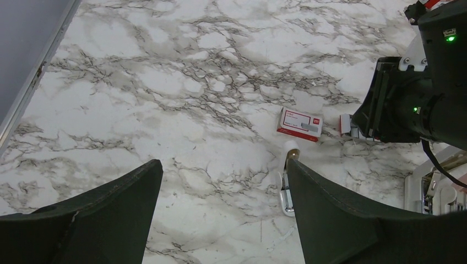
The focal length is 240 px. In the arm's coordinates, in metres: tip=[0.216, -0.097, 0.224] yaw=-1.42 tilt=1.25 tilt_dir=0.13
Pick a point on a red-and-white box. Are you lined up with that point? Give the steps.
Red-and-white box: at (300, 125)
Spot straight below the gripper: (217, 201)
Error right in the picture ≈ 0.130 m
Error up in the picture ≈ 0.118 m
Picture right, in the arm's axes = (cos(yaw), sin(yaw)) = (cos(-1.42), sin(-1.42)) = (0.150, -0.989)
Picture up, in the arm's axes = (-sin(yaw), cos(yaw)) = (0.989, 0.150)
Move = error right × picture right + error up × picture up = 0.130 × (0.150, -0.989) + 0.118 × (0.989, 0.150) = (0.136, -0.111) m
Target = tip + move = (0.216, -0.097) + (0.136, -0.111) = (0.352, -0.208) m
Distance to move = √(0.136² + (-0.111)²) = 0.176 m
Lined up (within 0.02 m)? 0.176 ≥ 0.02, so no
